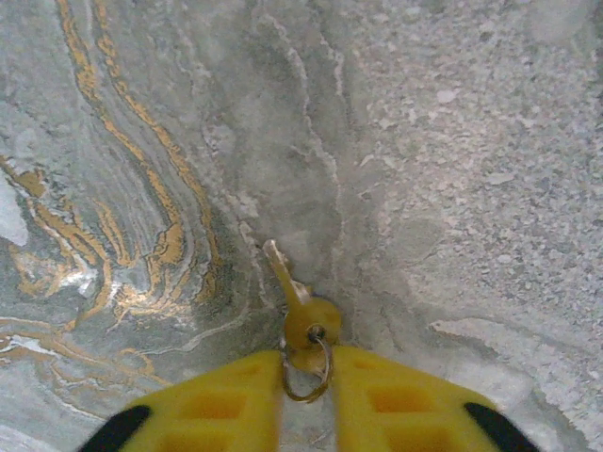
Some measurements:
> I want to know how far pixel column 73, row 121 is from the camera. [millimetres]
73
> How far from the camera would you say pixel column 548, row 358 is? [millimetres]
97
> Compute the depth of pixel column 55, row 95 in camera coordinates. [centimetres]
7.1
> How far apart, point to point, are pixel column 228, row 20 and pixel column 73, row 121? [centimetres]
3.7
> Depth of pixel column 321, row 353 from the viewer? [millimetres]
86
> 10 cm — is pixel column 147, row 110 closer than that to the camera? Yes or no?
Yes.
